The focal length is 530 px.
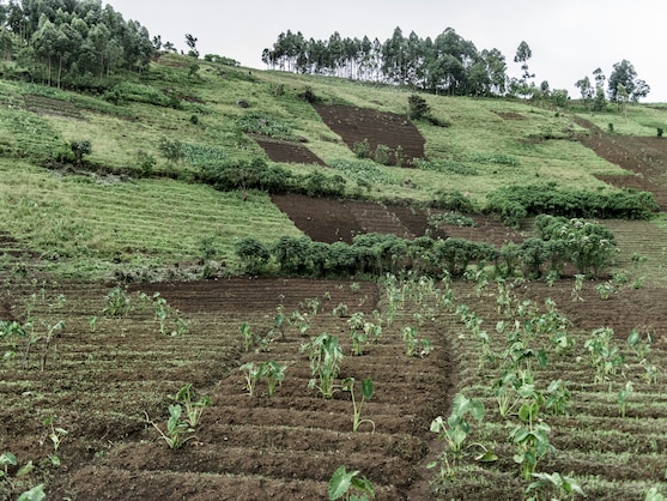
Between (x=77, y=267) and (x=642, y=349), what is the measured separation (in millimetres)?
28653

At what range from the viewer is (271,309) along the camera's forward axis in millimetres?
25203

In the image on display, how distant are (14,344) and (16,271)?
14.0 m

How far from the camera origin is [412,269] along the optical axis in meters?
35.4

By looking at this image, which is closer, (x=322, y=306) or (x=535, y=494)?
(x=535, y=494)

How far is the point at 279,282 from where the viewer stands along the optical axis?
32.0m

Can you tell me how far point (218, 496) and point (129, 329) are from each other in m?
13.2

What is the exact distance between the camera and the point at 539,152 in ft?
256

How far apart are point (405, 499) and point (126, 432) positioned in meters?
5.71

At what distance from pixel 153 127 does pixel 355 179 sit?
82.3 feet

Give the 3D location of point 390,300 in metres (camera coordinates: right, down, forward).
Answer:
(2.51, 2.17, 23.03)

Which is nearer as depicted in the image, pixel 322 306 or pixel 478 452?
pixel 478 452

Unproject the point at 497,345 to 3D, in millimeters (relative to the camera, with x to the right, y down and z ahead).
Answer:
(5295, 3071, 16963)

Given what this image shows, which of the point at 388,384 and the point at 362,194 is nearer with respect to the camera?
the point at 388,384

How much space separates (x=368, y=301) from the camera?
27.3m

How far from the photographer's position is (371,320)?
874 inches

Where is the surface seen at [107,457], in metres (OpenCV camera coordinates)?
(-3.95, 3.61, 9.31)

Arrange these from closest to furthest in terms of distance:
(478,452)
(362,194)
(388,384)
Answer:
(478,452), (388,384), (362,194)

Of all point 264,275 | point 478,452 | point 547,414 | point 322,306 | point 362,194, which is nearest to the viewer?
point 478,452

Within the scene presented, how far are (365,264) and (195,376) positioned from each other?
2228 centimetres

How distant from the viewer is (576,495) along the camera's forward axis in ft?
25.3

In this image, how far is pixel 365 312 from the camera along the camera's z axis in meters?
24.9

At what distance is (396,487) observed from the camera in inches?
329
